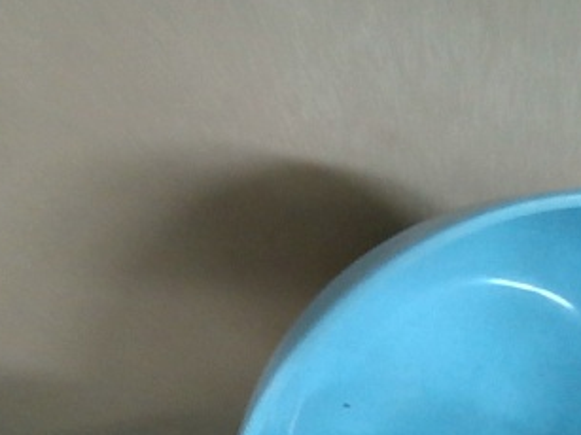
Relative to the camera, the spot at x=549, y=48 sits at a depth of 203 millimetres.
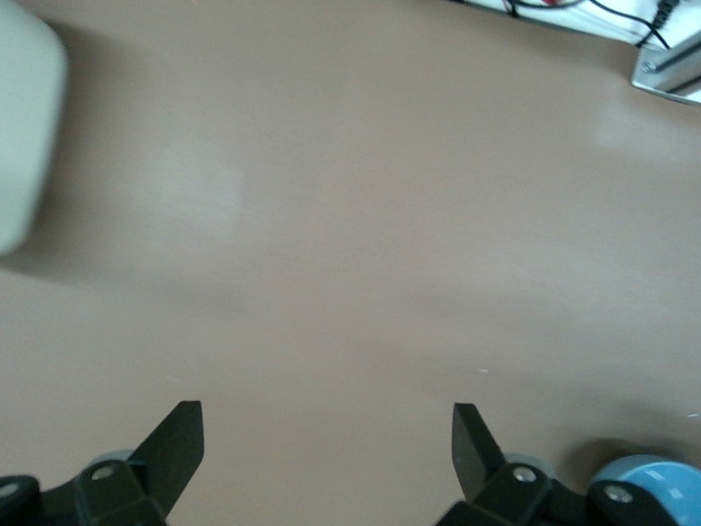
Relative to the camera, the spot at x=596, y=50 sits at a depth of 446 millimetres.
